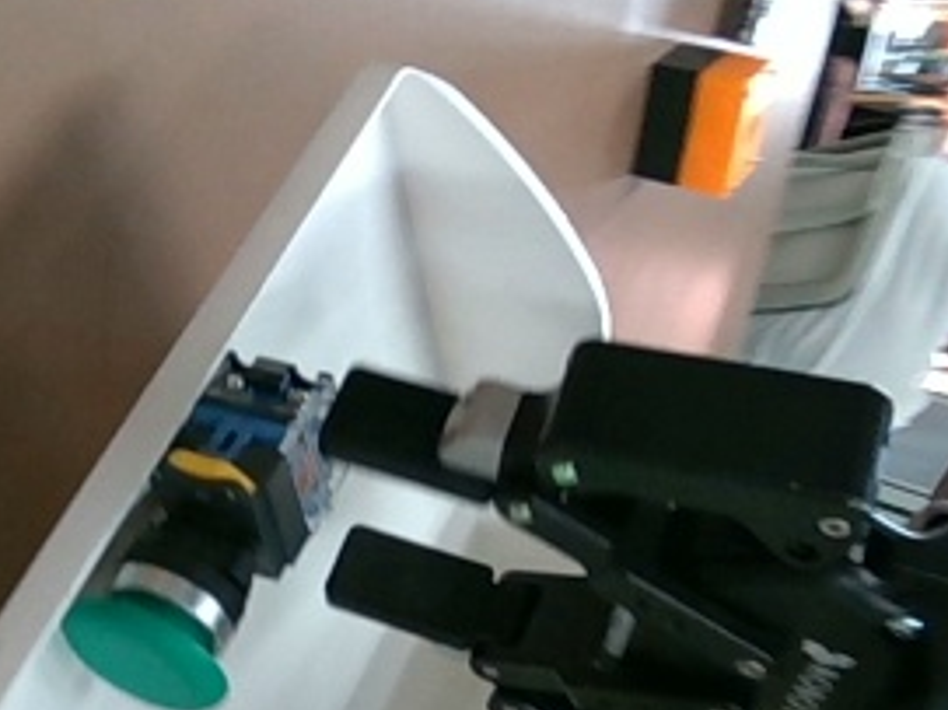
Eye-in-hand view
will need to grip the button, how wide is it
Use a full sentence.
The width of the button is 1.5 inches.
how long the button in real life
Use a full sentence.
The actual length of the button is close to 3.3 inches.
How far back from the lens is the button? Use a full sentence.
The button has a depth from the camera of 11.5 inches.
